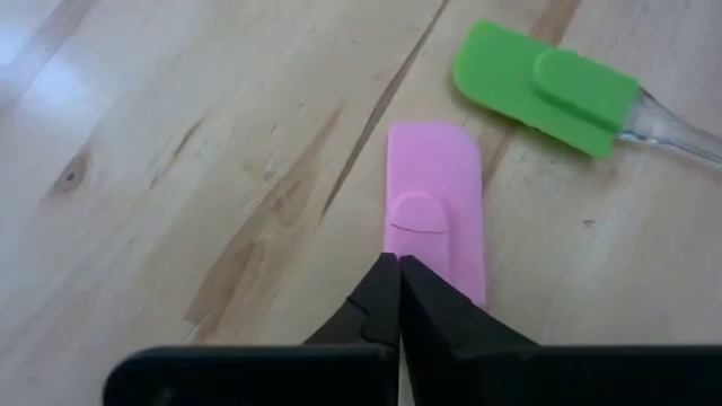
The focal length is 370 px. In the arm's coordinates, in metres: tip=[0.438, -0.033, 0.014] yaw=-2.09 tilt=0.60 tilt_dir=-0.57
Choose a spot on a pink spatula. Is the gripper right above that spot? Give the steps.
Pink spatula: pixel (434, 220)
Where the gripper would land: (395, 271)
Offset right in the picture ≈ 0.011 m
Offset up in the picture ≈ 0.015 m
Picture right, in the arm's axes = (cos(yaw), sin(yaw)) = (cos(-2.09), sin(-2.09)) = (-0.496, -0.868)
Picture up, in the arm's axes = (-sin(yaw), cos(yaw)) = (0.868, -0.496)
Move = offset right * picture right + offset up * picture up = 0.011 * (-0.496, -0.868) + 0.015 * (0.868, -0.496) = (0.008, -0.017) m
New position = tip + move = (0.438, -0.033) + (0.008, -0.017) = (0.446, -0.050) m
Distance to move = sqrt(0.008^2 + (-0.017)^2) = 0.019 m
Lined up (within 0.02 m)? 0.019 < 0.02, so yes
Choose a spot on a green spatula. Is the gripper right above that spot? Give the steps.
Green spatula: pixel (549, 87)
Where the gripper would land: (395, 271)
Offset right in the picture ≈ 0.050 m
Offset up in the picture ≈ 0.059 m
Picture right, in the arm's axes = (cos(yaw), sin(yaw)) = (cos(-2.09), sin(-2.09)) = (-0.496, -0.868)
Picture up, in the arm's axes = (-sin(yaw), cos(yaw)) = (0.868, -0.496)
Move = offset right * picture right + offset up * picture up = 0.050 * (-0.496, -0.868) + 0.059 * (0.868, -0.496) = (0.026, -0.073) m
New position = tip + move = (0.438, -0.033) + (0.026, -0.073) = (0.464, -0.106) m
Distance to move = sqrt(0.026^2 + (-0.073)^2) = 0.077 m
Lined up (within 0.02 m)? 0.077 >= 0.02, so no
